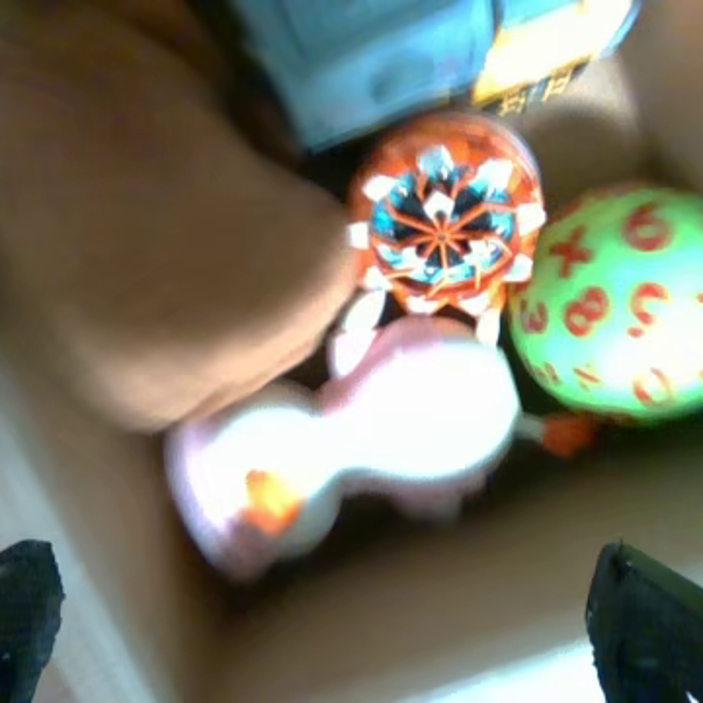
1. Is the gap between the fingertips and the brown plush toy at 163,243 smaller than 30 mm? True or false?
False.
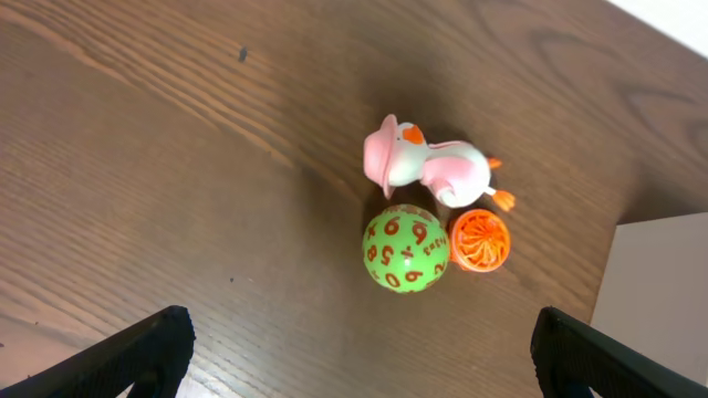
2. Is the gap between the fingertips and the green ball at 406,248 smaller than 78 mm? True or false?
False.
